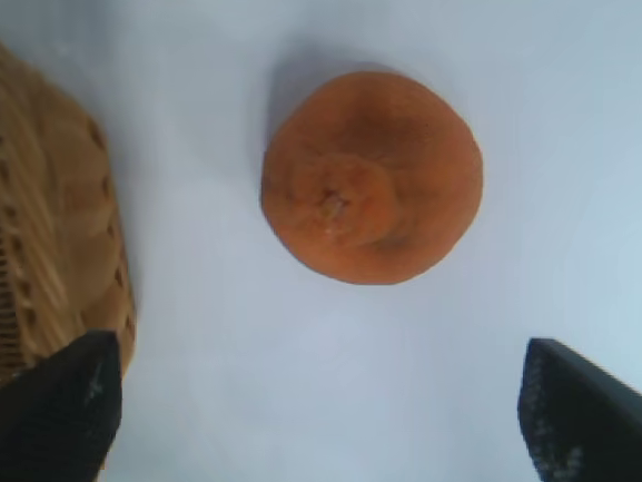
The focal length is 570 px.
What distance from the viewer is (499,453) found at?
272 millimetres

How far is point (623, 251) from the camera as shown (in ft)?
0.776

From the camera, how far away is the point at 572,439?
103 mm

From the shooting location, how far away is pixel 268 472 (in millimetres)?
290

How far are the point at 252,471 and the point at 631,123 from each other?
23.4 cm

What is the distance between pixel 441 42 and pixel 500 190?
0.064 metres

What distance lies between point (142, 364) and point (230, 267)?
0.068 metres

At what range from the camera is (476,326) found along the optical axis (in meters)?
0.255

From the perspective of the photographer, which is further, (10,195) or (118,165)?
(118,165)

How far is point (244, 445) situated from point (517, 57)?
218mm

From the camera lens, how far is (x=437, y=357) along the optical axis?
262 mm

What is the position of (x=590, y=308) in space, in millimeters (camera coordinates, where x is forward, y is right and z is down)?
(245, 114, 29)

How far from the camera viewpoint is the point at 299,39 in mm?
231

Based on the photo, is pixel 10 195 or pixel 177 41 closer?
pixel 10 195

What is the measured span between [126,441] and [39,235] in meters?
0.159

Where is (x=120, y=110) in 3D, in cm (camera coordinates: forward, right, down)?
(24.8, -8.7, -5.7)

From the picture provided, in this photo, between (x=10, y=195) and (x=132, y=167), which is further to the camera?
(x=132, y=167)

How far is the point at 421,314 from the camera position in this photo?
25.7 cm

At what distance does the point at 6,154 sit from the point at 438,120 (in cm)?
14.5

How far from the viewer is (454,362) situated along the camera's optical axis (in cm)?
26.1

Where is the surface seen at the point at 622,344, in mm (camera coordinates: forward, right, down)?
(249, 130, 44)
